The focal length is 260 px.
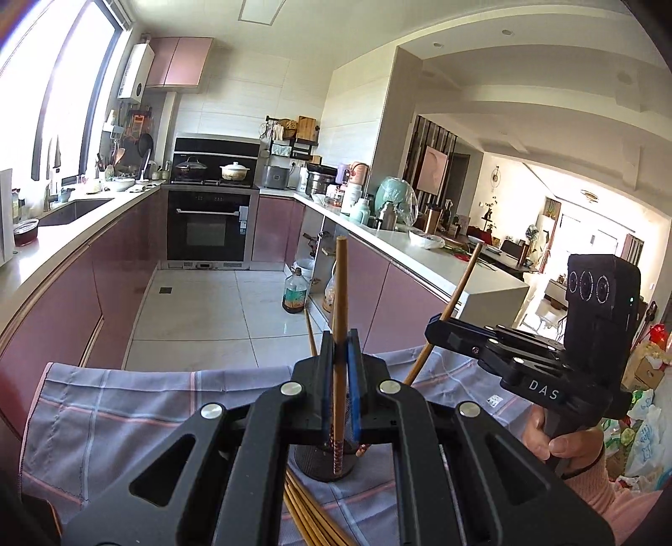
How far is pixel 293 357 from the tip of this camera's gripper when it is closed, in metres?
1.475

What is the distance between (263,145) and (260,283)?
145.3cm

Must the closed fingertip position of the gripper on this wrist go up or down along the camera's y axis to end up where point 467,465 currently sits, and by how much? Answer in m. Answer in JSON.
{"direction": "down", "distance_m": 0.017}

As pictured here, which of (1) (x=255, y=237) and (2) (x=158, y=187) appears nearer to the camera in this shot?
(2) (x=158, y=187)

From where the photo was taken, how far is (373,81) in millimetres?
1697

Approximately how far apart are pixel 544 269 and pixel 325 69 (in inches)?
222.99

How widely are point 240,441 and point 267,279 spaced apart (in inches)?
93.56

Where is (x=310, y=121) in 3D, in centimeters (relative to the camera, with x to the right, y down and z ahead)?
(-30.9, -168.0, 253.5)

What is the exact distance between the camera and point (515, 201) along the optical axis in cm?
425.1

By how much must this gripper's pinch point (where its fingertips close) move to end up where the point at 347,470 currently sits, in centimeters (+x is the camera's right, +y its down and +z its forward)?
(1.2, 21.6, 12.4)

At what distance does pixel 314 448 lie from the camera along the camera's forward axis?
0.227 metres

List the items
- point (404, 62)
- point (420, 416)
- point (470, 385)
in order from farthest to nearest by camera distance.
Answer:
point (404, 62)
point (470, 385)
point (420, 416)

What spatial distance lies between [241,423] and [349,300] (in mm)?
1390

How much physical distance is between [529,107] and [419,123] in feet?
6.251

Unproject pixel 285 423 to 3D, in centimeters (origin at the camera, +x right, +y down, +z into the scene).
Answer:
(-1.6, 4.6, 6.7)

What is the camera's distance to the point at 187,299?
1.731 meters

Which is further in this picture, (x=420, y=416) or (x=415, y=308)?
(x=415, y=308)

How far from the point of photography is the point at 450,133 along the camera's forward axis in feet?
11.394

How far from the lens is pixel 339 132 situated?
223.5 cm

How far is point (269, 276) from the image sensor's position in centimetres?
242.0

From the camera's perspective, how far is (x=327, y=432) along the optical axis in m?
0.068

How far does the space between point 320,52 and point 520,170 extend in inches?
178.53

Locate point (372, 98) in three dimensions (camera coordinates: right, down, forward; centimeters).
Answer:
(27.4, -138.8, 172.9)

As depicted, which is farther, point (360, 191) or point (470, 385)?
point (360, 191)

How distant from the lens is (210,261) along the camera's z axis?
2223 millimetres

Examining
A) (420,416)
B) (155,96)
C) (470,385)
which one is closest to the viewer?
(420,416)

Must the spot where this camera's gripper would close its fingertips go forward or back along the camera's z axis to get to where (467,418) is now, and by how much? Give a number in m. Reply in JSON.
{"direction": "back", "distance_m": 0.069}
